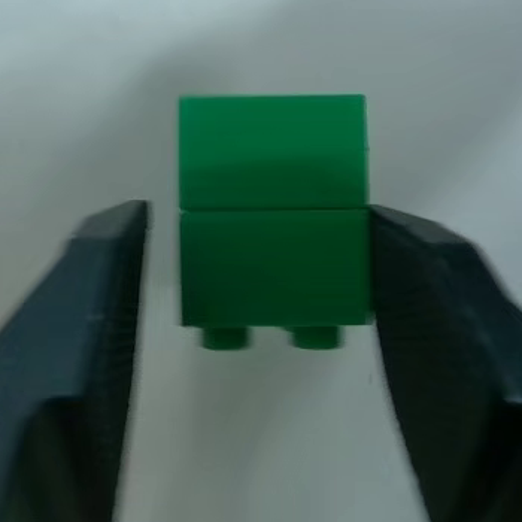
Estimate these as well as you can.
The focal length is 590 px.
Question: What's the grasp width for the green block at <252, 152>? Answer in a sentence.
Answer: To fit around the green block at <252, 152>, the fingers should spread 0.019 meters.

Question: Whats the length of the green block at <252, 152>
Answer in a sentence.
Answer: The estimated length of the green block at <252, 152> is 0.031 meters.

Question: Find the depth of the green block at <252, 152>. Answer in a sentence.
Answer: From the lens, the green block at <252, 152> is about 0.098 meters away.

